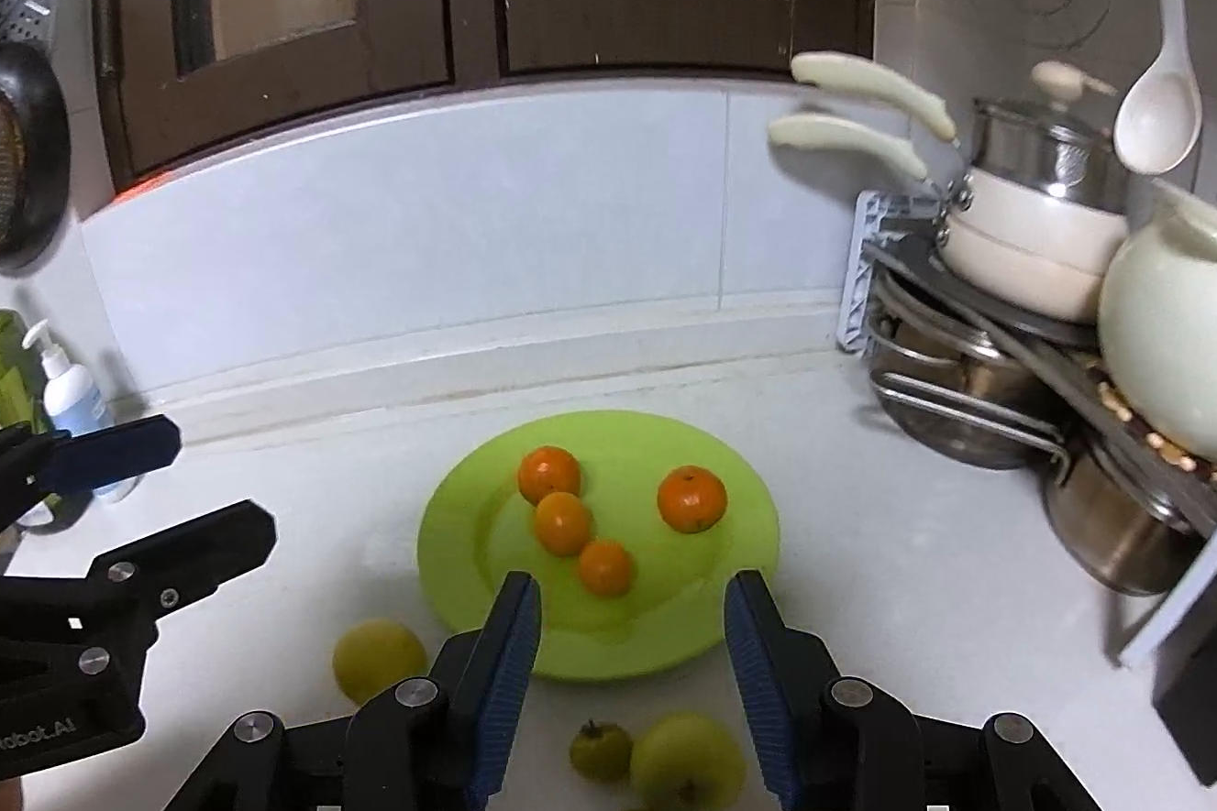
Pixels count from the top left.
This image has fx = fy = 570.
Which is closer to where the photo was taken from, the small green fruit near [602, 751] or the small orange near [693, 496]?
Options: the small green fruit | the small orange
the small green fruit
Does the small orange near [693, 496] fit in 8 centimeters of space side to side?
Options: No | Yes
Yes
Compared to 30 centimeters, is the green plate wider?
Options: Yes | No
No
